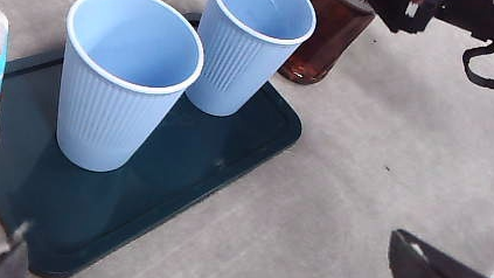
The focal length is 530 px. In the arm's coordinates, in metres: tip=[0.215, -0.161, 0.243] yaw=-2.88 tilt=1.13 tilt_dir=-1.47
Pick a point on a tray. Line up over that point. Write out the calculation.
Tray: at (85, 213)
Spot straight below the gripper: below the picture
Error right in the picture ~ -0.017 m
Error up in the picture ~ 0.137 m
Picture right, in the arm's axes = (cos(yaw), sin(yaw)) = (cos(-2.88), sin(-2.88)) = (-0.966, -0.259)
Picture up, in the arm's axes = (-sin(yaw), cos(yaw)) = (0.259, -0.966)
Move = error right * picture right + error up * picture up = -0.017 * (-0.966, -0.259) + 0.137 * (0.259, -0.966) = (0.052, -0.128) m
New position = tip + move = (0.215, -0.161) + (0.052, -0.128) = (0.267, -0.289) m
Length of the move = sqrt(0.052**2 + (-0.128)**2) = 0.138 m
Lined up before moving (within 0.02 m)? 0.138 >= 0.02, so no
